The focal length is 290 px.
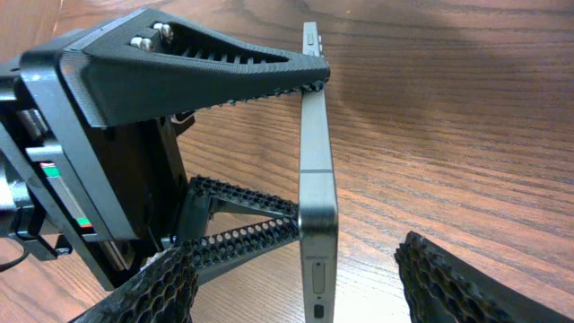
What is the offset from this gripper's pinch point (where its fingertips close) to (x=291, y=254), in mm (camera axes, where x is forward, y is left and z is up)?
(178, -7, -53)

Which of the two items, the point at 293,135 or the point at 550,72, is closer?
the point at 550,72

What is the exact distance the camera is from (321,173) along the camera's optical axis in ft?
0.223

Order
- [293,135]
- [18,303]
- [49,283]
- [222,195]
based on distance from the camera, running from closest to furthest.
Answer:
[222,195] < [293,135] < [49,283] < [18,303]

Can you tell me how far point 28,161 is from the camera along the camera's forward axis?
8.4 cm

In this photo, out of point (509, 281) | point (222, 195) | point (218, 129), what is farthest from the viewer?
point (218, 129)

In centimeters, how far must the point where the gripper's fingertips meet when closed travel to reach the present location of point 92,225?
6.8

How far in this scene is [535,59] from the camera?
0.678ft

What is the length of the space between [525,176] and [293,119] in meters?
0.191

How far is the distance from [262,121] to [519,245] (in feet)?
0.787

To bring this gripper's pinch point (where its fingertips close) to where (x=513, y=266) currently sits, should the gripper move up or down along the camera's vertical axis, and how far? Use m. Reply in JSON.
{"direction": "down", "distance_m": 0.037}

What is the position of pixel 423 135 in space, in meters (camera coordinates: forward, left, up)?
(0.234, -0.113, 0.019)

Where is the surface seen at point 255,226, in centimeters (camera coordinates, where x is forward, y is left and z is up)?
(15.0, 1.5, -3.4)

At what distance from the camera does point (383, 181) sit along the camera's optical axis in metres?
0.243

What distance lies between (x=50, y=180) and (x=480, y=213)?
24.6 cm

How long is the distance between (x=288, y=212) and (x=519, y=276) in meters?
0.165

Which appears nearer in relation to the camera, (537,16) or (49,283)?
(537,16)

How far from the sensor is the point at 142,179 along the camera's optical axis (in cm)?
11.5

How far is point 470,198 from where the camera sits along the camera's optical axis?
21.2cm

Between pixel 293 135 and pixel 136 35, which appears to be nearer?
pixel 136 35

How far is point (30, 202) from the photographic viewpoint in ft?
0.326

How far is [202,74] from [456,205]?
20.8 centimetres

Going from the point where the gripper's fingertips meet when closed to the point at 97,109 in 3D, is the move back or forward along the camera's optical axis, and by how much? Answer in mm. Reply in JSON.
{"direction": "back", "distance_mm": 17}

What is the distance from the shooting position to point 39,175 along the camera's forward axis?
3.42 inches

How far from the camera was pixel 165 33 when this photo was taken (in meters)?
0.104

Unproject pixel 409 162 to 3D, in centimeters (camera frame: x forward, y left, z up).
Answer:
(23.6, -10.2, -0.2)

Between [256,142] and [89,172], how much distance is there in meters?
0.229
